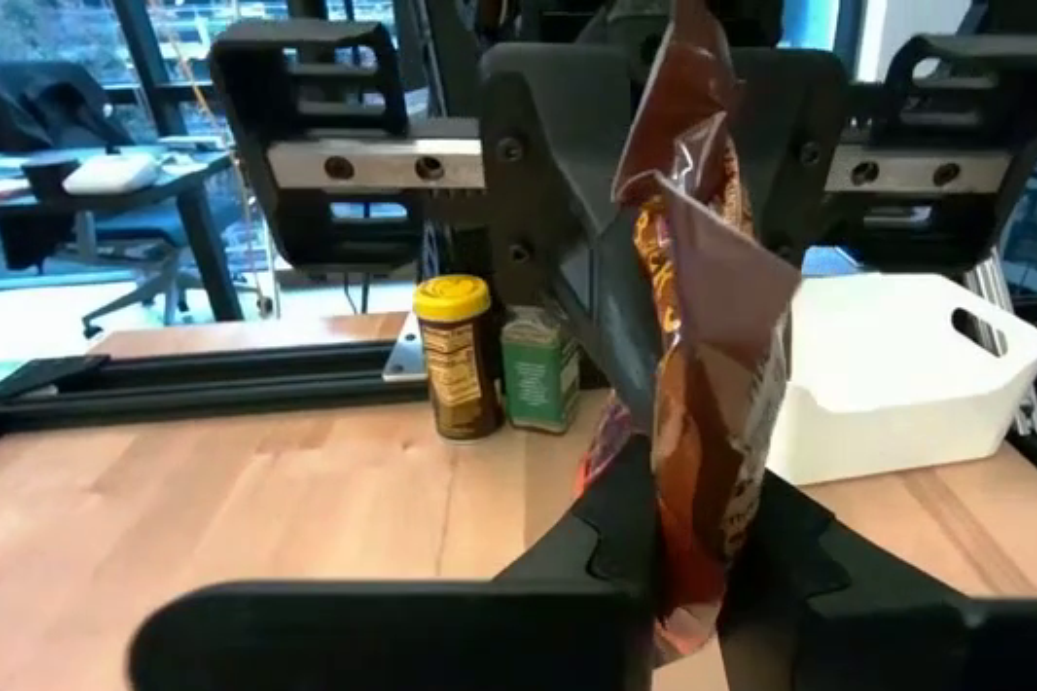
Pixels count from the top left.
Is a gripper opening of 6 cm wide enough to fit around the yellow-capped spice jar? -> yep
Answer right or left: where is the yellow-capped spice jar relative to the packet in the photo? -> left
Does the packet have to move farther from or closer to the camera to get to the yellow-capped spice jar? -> farther
